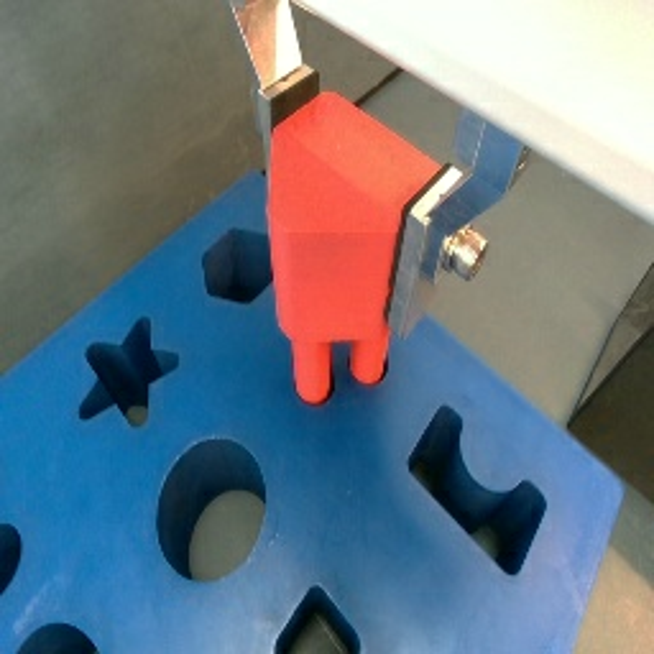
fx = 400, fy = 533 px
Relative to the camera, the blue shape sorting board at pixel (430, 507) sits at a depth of 15.8 cm.
